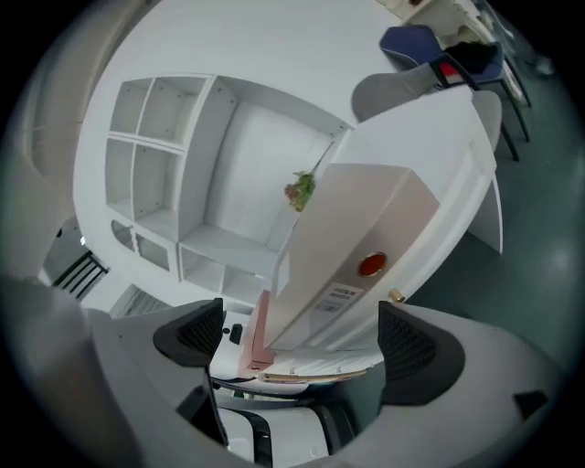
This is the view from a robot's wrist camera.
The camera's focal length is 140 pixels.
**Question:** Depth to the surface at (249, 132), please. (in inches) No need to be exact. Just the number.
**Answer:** 22

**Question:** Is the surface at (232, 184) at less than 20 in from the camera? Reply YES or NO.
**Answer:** NO.

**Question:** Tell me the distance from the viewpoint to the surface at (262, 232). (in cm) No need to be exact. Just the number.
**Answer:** 82

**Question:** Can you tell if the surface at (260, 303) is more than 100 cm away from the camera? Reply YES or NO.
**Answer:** NO.

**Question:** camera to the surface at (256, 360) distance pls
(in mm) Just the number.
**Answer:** 260

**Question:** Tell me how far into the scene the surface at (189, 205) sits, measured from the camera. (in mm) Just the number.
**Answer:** 543

